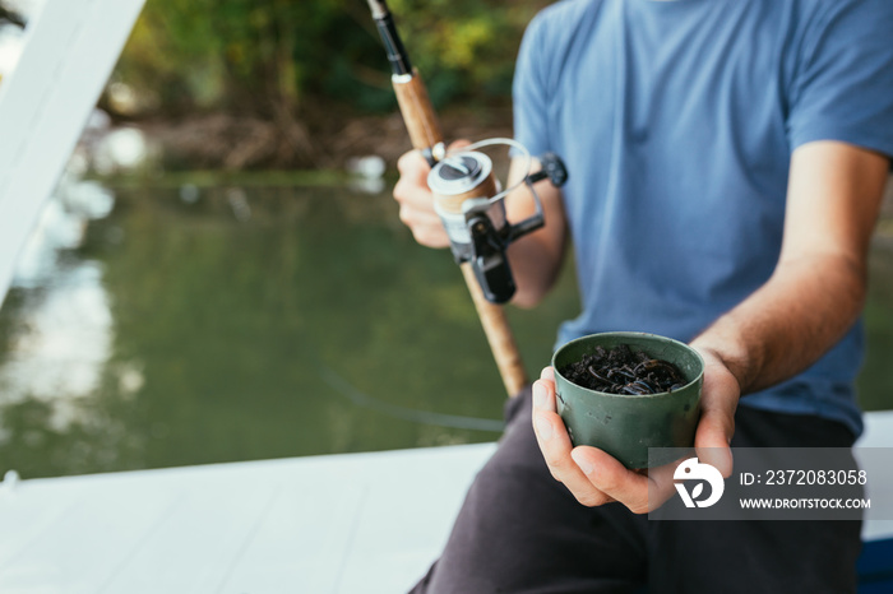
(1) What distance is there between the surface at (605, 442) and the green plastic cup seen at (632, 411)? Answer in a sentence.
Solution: A straight line from the surface at (605, 442) to the green plastic cup seen at (632, 411) would be 29 mm long.
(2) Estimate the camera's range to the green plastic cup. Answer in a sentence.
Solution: From the look of it, the green plastic cup is 564 mm from the camera.
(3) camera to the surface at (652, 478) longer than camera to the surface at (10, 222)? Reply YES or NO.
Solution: NO
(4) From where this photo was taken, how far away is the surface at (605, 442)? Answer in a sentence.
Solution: Relative to the camera, the surface at (605, 442) sits at a depth of 580 mm.
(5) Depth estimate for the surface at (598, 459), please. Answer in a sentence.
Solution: Along the camera's viewing axis, the surface at (598, 459) is 579 mm out.
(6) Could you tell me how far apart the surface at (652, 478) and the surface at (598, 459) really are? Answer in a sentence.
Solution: The direct distance between the surface at (652, 478) and the surface at (598, 459) works out to 38 mm.
